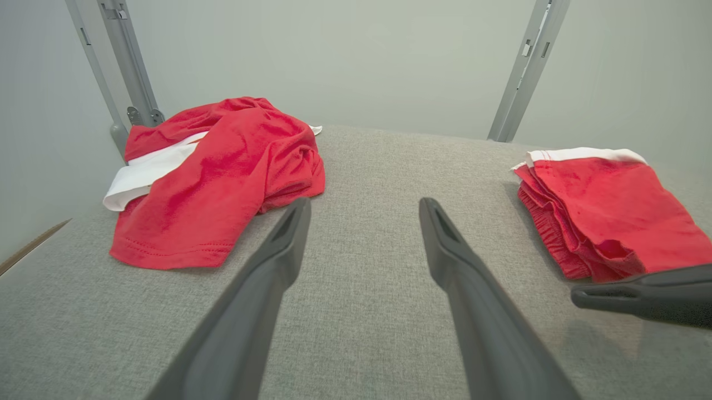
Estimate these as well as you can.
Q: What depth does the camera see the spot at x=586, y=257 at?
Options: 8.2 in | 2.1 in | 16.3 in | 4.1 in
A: 8.2 in
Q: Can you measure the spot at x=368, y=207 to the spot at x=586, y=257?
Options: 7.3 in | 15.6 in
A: 7.3 in
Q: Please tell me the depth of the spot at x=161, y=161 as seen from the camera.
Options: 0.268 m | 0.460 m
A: 0.268 m
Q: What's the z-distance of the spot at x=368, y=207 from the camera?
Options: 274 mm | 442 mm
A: 274 mm
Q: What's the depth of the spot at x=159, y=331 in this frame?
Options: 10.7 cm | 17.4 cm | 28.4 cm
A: 17.4 cm
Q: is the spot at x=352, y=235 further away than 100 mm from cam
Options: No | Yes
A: Yes
